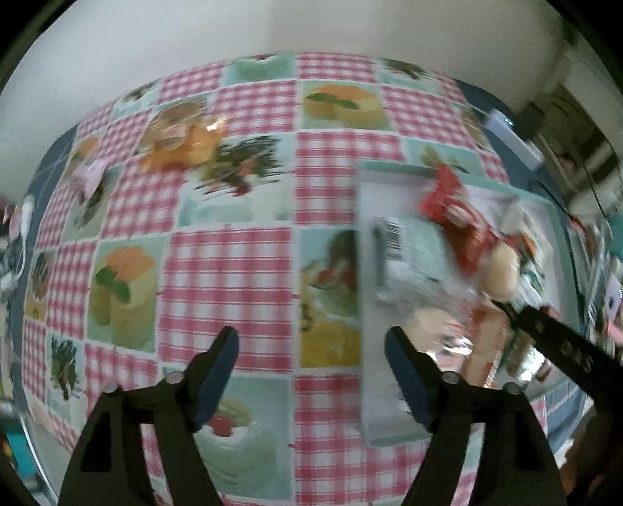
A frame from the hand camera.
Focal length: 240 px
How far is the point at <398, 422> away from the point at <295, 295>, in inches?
5 inches
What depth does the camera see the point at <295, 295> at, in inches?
8 inches
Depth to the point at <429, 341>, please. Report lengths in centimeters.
13 centimeters
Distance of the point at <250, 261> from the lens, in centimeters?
20 centimeters
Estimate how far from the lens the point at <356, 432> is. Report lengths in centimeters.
16 centimeters
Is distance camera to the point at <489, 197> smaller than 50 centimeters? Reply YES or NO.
YES
